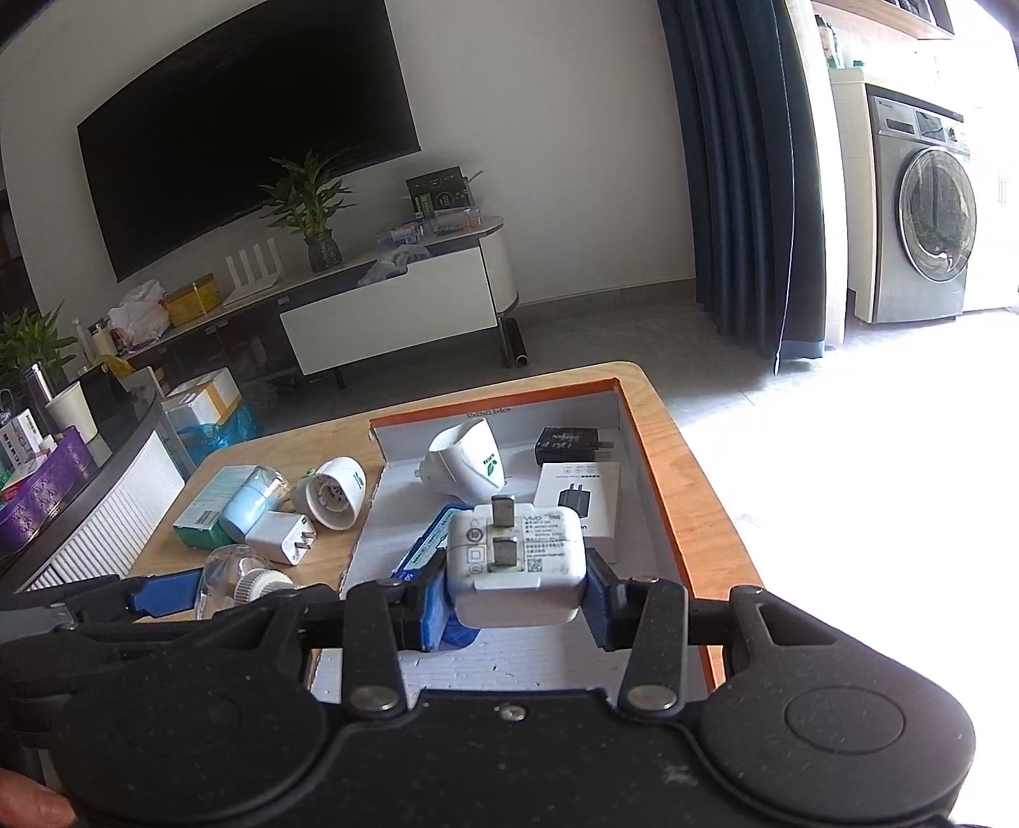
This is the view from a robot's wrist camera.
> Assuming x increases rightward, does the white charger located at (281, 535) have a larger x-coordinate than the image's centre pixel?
No.
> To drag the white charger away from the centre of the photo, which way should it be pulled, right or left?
Left.
